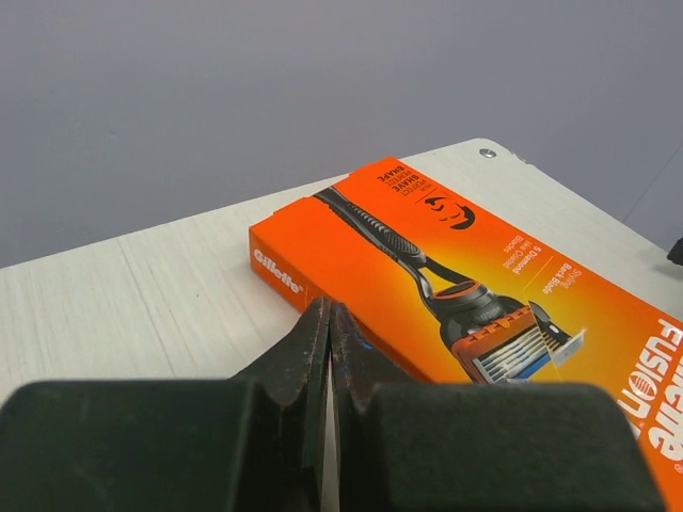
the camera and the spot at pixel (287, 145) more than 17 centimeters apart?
Yep
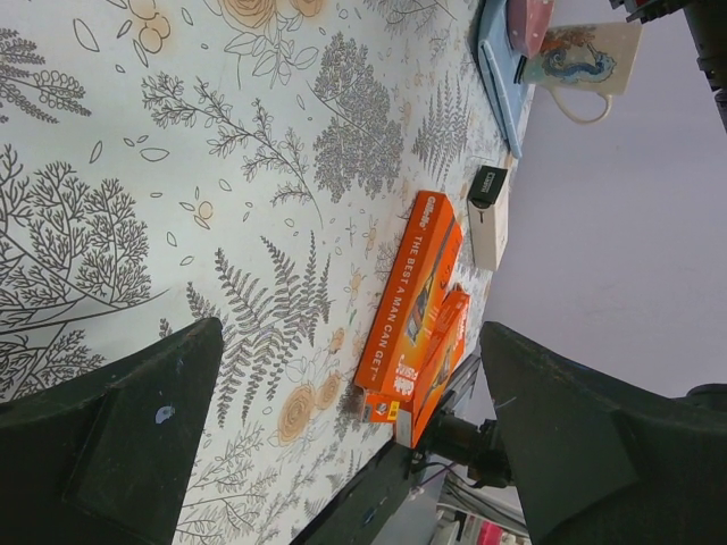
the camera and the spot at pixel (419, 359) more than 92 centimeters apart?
Nope
